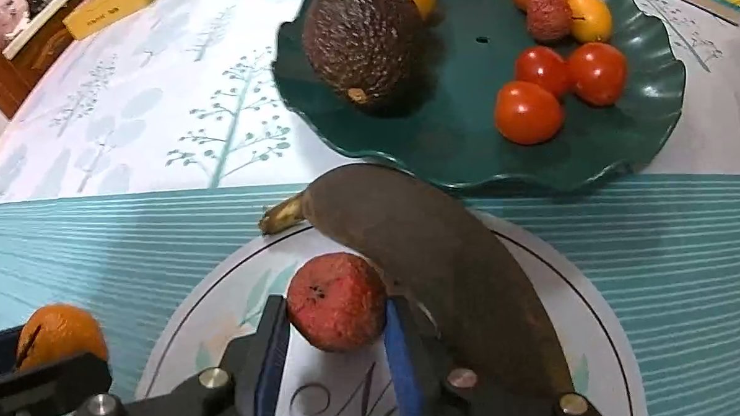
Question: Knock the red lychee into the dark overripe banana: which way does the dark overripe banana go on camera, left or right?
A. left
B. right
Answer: B

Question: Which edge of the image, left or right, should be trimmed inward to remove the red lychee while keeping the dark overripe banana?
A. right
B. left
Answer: B

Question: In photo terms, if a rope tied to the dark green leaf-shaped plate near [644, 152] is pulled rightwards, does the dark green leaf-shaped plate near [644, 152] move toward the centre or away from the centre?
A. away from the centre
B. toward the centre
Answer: A

